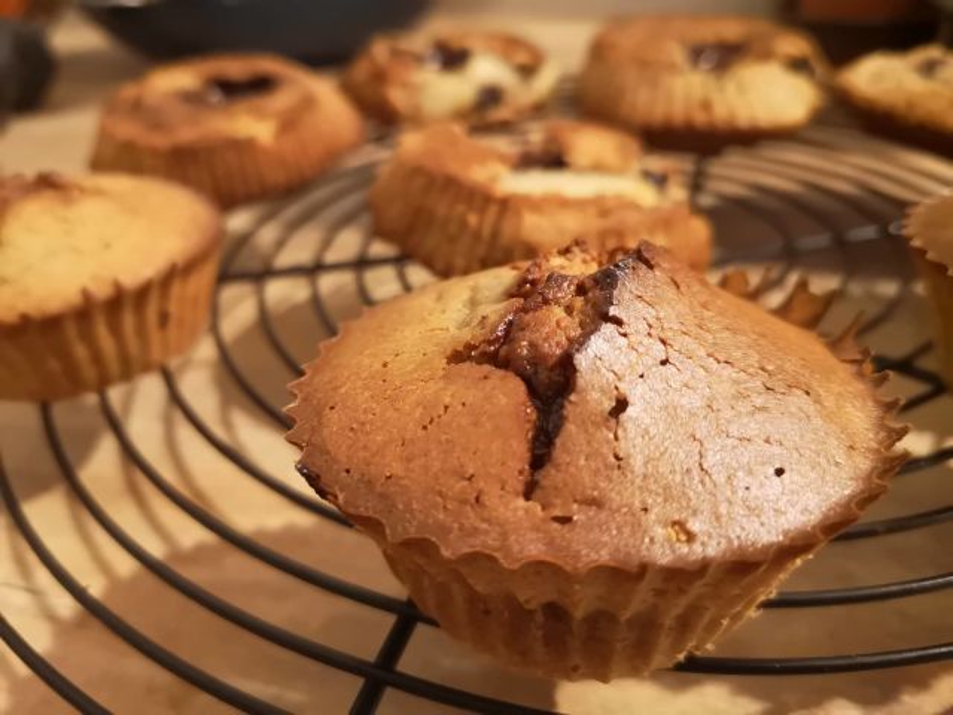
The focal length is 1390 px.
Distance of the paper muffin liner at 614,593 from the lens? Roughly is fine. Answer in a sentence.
From the viewpoint of this photo, the paper muffin liner at 614,593 is 16 centimetres away.
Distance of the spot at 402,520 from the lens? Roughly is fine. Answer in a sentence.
From the viewpoint of this photo, the spot at 402,520 is 17 centimetres away.
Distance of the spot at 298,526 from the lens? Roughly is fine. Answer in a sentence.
From the viewpoint of this photo, the spot at 298,526 is 22 centimetres away.
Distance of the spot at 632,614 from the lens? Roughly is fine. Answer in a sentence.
From the viewpoint of this photo, the spot at 632,614 is 17 centimetres away.
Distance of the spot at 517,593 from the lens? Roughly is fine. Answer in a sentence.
From the viewpoint of this photo, the spot at 517,593 is 16 centimetres away.
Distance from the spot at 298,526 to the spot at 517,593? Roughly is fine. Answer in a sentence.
In the real scene, the spot at 517,593 and the spot at 298,526 are separated by 6 centimetres, point to point.
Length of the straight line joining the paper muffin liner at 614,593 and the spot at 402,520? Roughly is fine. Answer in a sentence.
The actual distance between the paper muffin liner at 614,593 and the spot at 402,520 is close to 3 centimetres.
